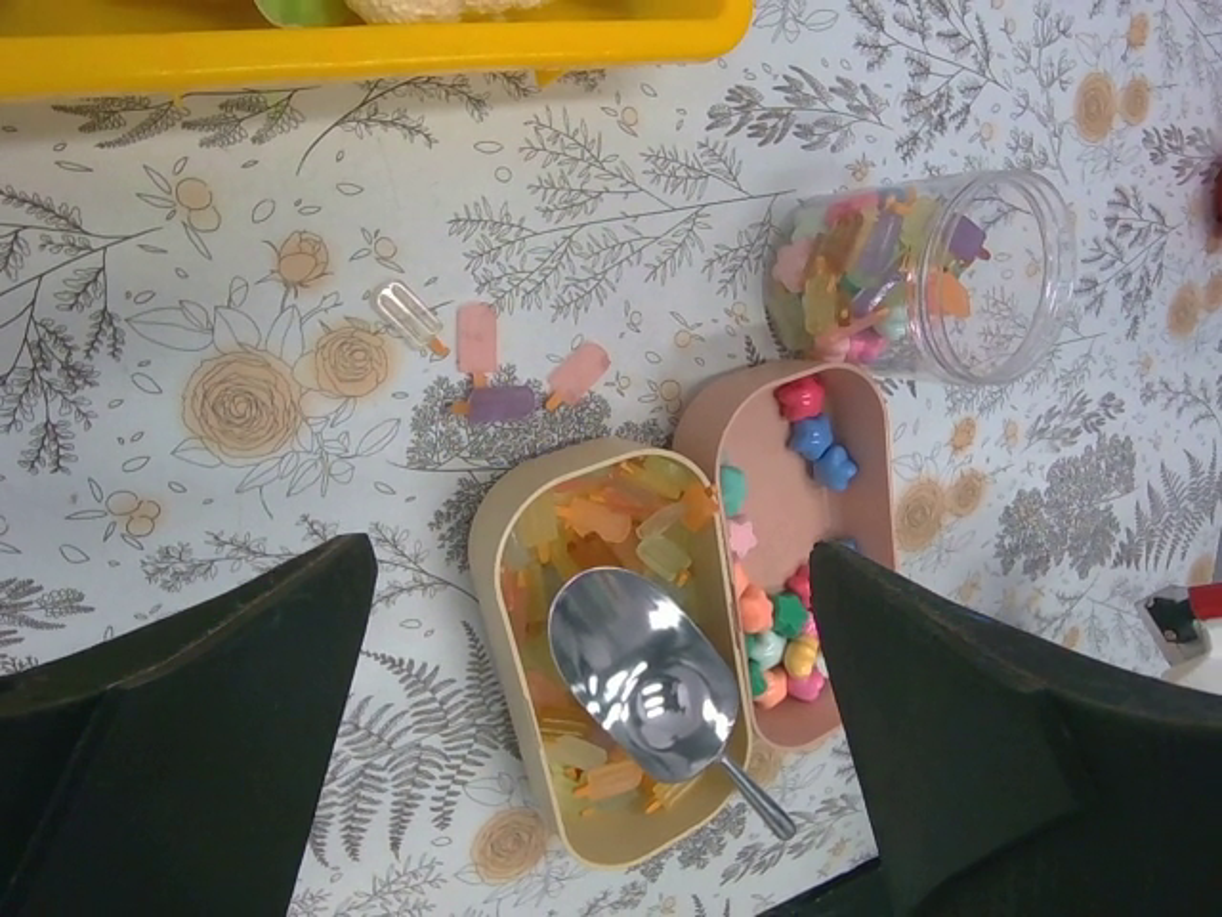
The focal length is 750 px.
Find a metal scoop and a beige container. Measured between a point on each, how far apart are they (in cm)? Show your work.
Metal scoop: pixel (634, 660), depth ≈ 30.1 cm
Beige container: pixel (739, 400), depth ≈ 31.5 cm
Offset in the image plane ≈ 11.5 cm
Depth offset = 31.5 - 30.1 = 1.4 cm
Straight-line distance = √(offset in the image plane² + depth offset²) = √(11.5² + 1.4²) = 11.6 cm
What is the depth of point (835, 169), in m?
0.363
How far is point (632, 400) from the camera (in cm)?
33.8
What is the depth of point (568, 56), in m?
0.232
